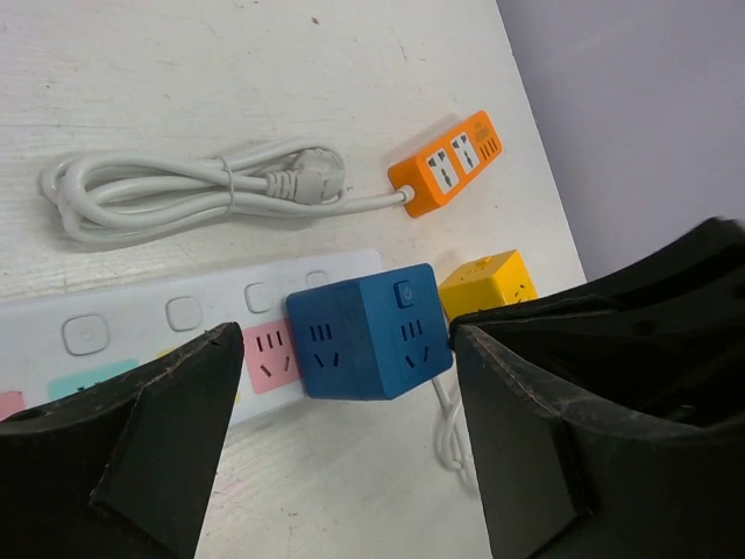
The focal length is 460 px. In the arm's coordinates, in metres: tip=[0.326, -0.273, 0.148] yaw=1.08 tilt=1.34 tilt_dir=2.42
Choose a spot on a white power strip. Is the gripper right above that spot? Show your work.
White power strip: pixel (116, 338)
Spot straight below the gripper: (181, 379)
Error right in the image ≈ -0.042 m
Error up in the image ≈ 0.009 m
Image right, in the arm's axes = (cos(yaw), sin(yaw)) = (cos(1.08), sin(1.08)) = (0.471, 0.882)
Image up, in the arm's axes = (-sin(yaw), cos(yaw)) = (-0.882, 0.471)
Move = error right · image right + error up · image up = -0.042 · (0.471, 0.882) + 0.009 · (-0.882, 0.471) = (-0.028, -0.033) m
Goal = tip + move = (0.326, -0.273) + (-0.028, -0.033) = (0.298, -0.306) m
Distance to move = √((-0.028)² + (-0.033)²) = 0.043 m
Lined up (within 0.02 m)? 0.043 ≥ 0.02, so no
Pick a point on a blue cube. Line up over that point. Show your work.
Blue cube: pixel (367, 332)
Spot straight below the gripper: (181, 379)
Error right in the image ≈ 0.047 m
Error up in the image ≈ 0.017 m
Image right, in the arm's axes = (cos(yaw), sin(yaw)) = (cos(1.08), sin(1.08)) = (0.471, 0.882)
Image up, in the arm's axes = (-sin(yaw), cos(yaw)) = (-0.882, 0.471)
Move = error right · image right + error up · image up = 0.047 · (0.471, 0.882) + 0.017 · (-0.882, 0.471) = (0.007, 0.049) m
Goal = tip + move = (0.326, -0.273) + (0.007, 0.049) = (0.333, -0.224) m
Distance to move = √(0.007² + 0.049²) = 0.049 m
Lined up already (within 0.02 m)? 0.049 ≥ 0.02, so no
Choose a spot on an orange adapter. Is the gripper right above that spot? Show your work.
Orange adapter: pixel (445, 165)
Spot straight below the gripper: (181, 379)
Error right in the image ≈ 0.183 m
Error up in the image ≈ 0.200 m
Image right, in the arm's axes = (cos(yaw), sin(yaw)) = (cos(1.08), sin(1.08)) = (0.471, 0.882)
Image up, in the arm's axes = (-sin(yaw), cos(yaw)) = (-0.882, 0.471)
Move = error right · image right + error up · image up = 0.183 · (0.471, 0.882) + 0.200 · (-0.882, 0.471) = (-0.090, 0.256) m
Goal = tip + move = (0.326, -0.273) + (-0.090, 0.256) = (0.236, -0.017) m
Distance to move = √((-0.090)² + 0.256²) = 0.271 m
Lined up (within 0.02 m)? 0.271 ≥ 0.02, so no
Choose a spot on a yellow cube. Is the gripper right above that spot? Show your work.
Yellow cube: pixel (487, 282)
Spot straight below the gripper: (181, 379)
Error right in the image ≈ 0.208 m
Error up in the image ≈ 0.094 m
Image right, in the arm's axes = (cos(yaw), sin(yaw)) = (cos(1.08), sin(1.08)) = (0.471, 0.882)
Image up, in the arm's axes = (-sin(yaw), cos(yaw)) = (-0.882, 0.471)
Move = error right · image right + error up · image up = 0.208 · (0.471, 0.882) + 0.094 · (-0.882, 0.471) = (0.015, 0.228) m
Goal = tip + move = (0.326, -0.273) + (0.015, 0.228) = (0.341, -0.045) m
Distance to move = √(0.015² + 0.228²) = 0.228 m
Lined up (within 0.02 m)? 0.228 ≥ 0.02, so no
